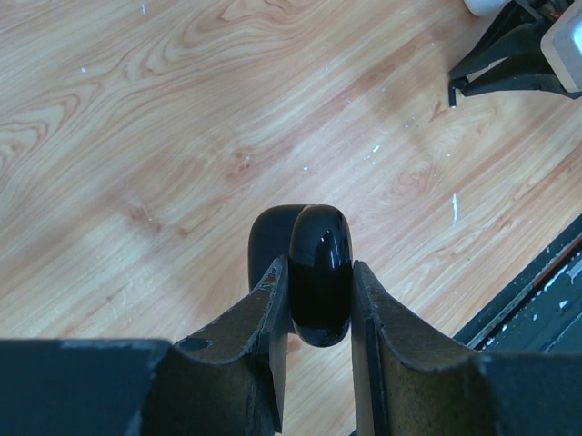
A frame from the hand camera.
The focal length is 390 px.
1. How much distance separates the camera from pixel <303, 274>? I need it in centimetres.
about 13 cm
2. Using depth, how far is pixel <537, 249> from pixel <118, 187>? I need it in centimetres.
about 43 cm
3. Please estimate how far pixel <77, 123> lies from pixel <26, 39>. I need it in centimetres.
about 6 cm
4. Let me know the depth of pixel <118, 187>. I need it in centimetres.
about 32 cm
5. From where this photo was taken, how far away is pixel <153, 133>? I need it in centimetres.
about 32 cm
